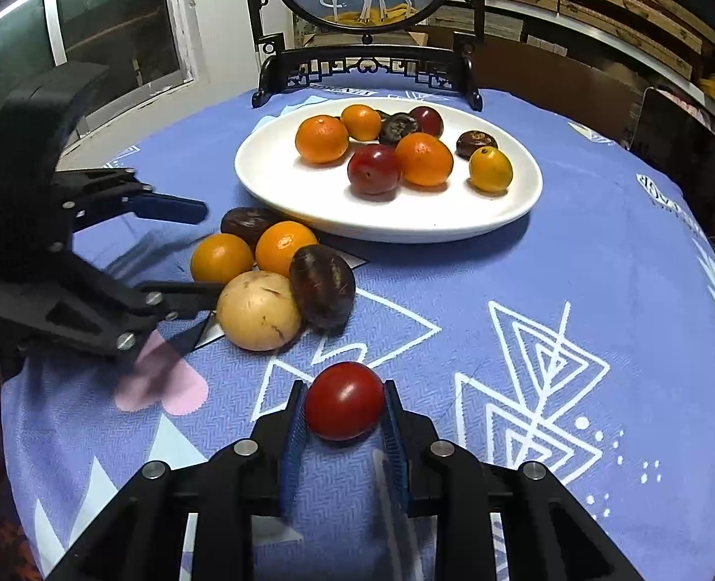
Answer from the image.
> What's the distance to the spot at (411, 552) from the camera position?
0.087 m
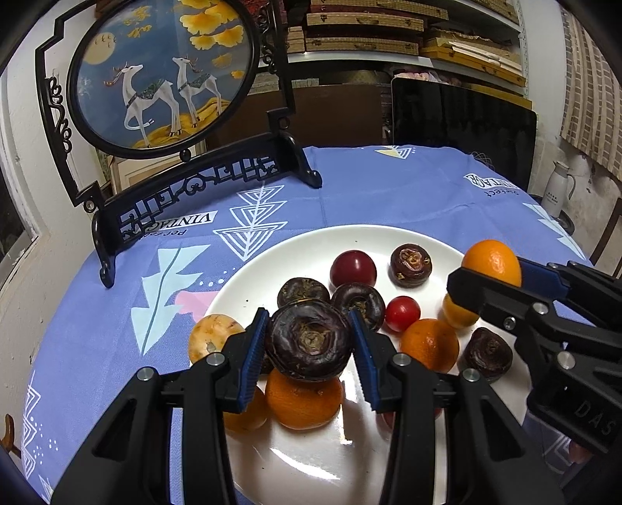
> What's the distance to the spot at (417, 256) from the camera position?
0.203 m
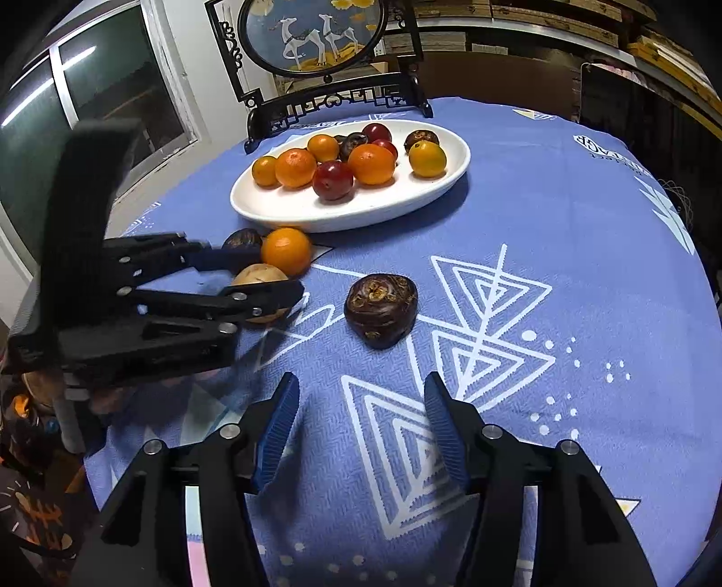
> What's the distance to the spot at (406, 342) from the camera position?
0.153 m
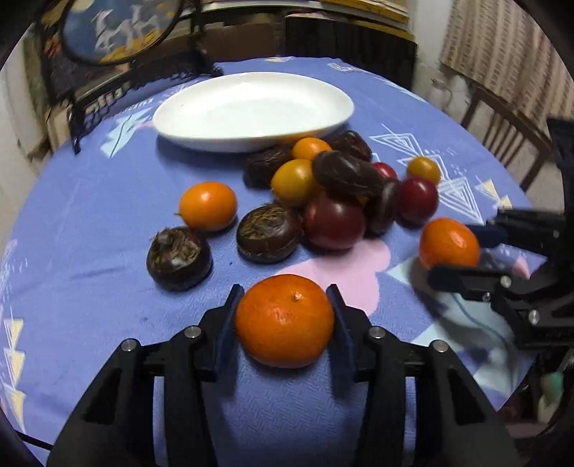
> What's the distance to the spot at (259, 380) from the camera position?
0.097 m
